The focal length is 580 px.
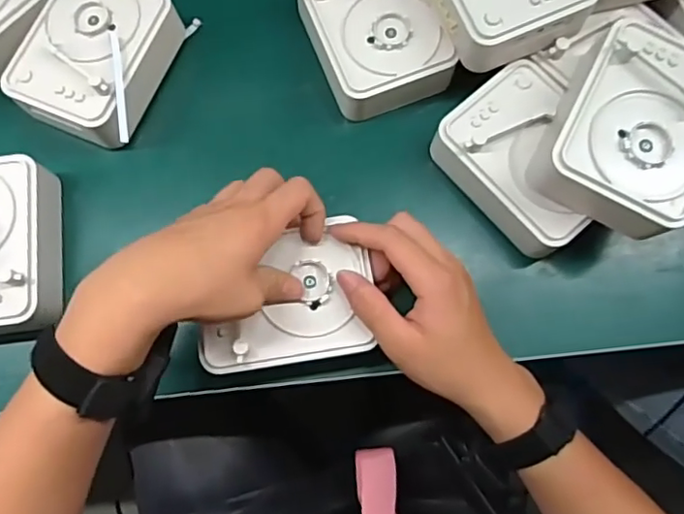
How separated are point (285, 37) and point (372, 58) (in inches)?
4.02

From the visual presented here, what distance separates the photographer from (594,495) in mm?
395

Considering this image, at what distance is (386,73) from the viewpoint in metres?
0.44

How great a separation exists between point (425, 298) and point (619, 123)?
0.17 meters

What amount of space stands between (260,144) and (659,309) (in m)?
0.34

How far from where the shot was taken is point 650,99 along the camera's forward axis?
385mm

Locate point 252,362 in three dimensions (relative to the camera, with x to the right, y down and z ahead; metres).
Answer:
(-0.061, 0.071, 0.397)

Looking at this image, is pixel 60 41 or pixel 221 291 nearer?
pixel 221 291

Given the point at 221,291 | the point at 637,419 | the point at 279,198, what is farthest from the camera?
the point at 637,419

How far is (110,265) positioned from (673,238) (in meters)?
0.41

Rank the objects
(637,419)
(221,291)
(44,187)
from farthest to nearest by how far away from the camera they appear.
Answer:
(637,419), (44,187), (221,291)

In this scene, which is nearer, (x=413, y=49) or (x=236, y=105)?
(x=413, y=49)

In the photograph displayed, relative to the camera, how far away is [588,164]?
0.38 meters

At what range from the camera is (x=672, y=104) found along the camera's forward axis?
0.38 m

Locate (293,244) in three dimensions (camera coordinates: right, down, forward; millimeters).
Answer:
(-35, -9, 411)

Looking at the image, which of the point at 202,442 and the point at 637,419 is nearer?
the point at 202,442

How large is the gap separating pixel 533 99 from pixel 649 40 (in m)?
0.08

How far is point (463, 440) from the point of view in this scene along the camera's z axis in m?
0.41

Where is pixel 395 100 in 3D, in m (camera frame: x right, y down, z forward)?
(0.044, -0.129, 0.476)

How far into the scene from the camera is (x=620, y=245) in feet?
1.49

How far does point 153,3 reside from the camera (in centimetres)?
44.6

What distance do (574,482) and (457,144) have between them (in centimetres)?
24.2

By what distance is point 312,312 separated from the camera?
1.339 feet
